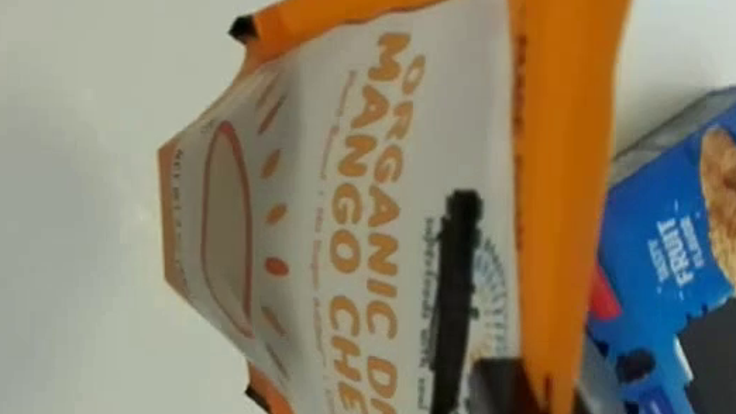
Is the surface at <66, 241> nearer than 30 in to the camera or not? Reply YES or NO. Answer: YES
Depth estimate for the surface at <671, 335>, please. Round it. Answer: ~58 cm
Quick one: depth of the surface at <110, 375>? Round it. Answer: ~51 cm
